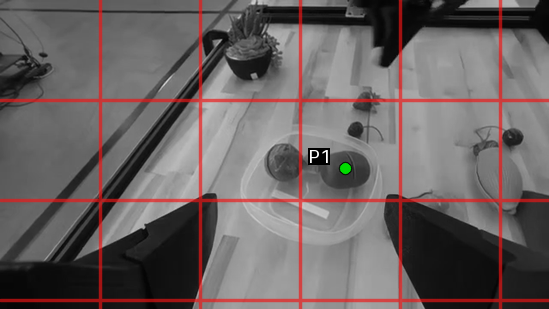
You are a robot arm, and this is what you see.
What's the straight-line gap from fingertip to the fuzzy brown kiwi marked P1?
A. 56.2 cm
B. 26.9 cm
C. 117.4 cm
B
